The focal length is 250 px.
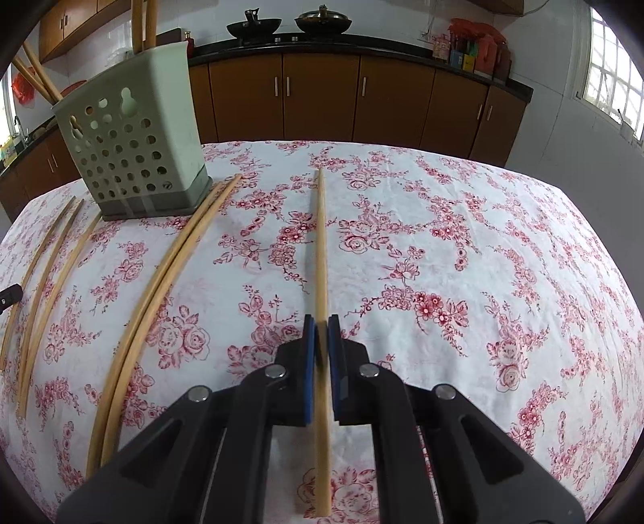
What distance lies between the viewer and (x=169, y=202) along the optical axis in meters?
0.18

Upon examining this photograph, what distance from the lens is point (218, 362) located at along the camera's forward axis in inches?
4.44

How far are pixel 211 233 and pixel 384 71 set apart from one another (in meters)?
1.26

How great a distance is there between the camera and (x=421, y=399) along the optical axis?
0.07 metres

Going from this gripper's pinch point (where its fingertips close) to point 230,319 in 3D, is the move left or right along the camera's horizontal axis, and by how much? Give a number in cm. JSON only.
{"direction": "left", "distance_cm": 5.1}

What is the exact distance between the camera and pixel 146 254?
0.16 metres

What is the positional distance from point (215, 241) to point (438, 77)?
4.611 ft

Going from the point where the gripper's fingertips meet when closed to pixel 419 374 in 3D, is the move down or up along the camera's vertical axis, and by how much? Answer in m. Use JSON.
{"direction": "down", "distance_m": 0.021}

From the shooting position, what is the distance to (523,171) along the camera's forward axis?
1.15 meters

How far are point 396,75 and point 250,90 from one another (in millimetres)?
738

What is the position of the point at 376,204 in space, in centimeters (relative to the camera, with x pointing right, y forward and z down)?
(4.7, 20.3, -5.0)

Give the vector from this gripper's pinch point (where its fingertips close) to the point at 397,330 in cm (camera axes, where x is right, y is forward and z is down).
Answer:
(4.1, 0.0, 0.1)

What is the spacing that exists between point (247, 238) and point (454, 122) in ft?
4.90

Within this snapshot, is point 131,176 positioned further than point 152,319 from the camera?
Yes

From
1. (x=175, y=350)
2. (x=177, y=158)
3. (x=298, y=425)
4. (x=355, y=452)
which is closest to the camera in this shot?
(x=298, y=425)

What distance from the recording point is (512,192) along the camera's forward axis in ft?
0.84

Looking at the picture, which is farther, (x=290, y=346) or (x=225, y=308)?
(x=225, y=308)

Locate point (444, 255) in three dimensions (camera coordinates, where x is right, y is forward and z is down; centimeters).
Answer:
(9.3, 17.0, -0.6)

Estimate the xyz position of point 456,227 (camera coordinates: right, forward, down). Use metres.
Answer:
(0.119, 0.192, -0.032)

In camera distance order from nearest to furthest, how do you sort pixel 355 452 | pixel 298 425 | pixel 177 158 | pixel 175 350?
pixel 298 425
pixel 355 452
pixel 175 350
pixel 177 158

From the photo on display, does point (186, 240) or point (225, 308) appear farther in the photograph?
point (186, 240)

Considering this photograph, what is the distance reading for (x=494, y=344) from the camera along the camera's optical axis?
0.398 ft

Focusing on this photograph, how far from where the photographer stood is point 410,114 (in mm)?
1109

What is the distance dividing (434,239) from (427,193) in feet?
0.22

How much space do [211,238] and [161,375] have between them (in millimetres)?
103

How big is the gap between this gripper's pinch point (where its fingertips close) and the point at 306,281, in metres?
0.03

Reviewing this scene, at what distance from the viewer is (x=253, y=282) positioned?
0.481 feet
